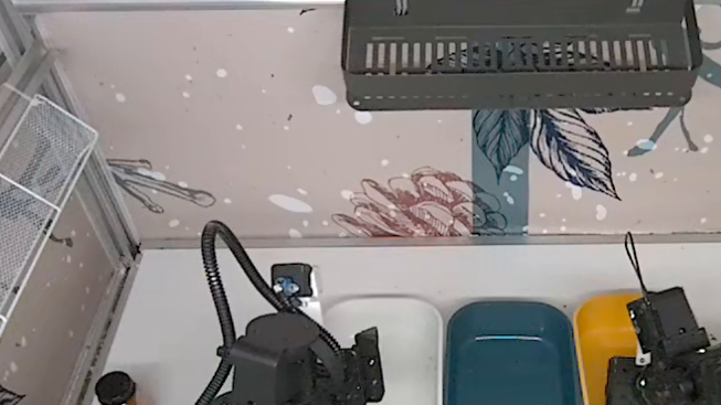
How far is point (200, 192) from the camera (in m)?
1.21
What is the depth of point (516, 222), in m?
1.26
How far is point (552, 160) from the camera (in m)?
1.19
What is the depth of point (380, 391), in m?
0.77
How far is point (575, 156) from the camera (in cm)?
118.0
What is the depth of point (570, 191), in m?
1.22
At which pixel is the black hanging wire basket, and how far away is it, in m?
(487, 50), 1.066 m
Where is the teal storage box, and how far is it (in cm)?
(511, 371), 107.6 cm
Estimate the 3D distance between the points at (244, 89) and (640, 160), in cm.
57.1
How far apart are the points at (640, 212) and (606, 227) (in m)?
0.06
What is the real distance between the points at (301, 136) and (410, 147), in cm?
15.5
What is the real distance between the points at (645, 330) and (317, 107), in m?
0.56
